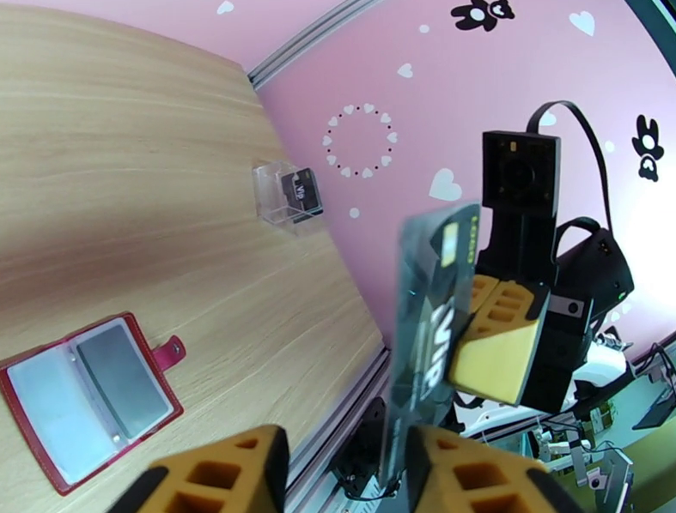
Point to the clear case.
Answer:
(286, 193)

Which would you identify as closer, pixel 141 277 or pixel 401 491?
pixel 141 277

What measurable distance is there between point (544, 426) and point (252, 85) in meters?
1.05

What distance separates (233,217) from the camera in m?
0.49

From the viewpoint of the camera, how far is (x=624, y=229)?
556 mm

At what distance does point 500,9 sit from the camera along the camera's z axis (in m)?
0.57

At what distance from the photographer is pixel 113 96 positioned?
14.37 inches

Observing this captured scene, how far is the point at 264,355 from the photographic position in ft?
1.37

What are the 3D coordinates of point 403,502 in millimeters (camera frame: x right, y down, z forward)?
(106, 402, 479)

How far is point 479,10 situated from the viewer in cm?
59.4

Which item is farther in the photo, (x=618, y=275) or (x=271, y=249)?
(x=271, y=249)

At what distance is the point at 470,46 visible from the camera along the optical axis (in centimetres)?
62.2

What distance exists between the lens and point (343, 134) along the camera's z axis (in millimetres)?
762

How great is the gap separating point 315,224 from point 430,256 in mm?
621

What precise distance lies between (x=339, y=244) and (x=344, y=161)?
182mm

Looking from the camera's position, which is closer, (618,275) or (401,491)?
(618,275)

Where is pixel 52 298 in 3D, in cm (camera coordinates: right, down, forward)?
(-23.7, 3.3, 22.3)

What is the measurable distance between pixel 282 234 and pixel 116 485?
450 mm
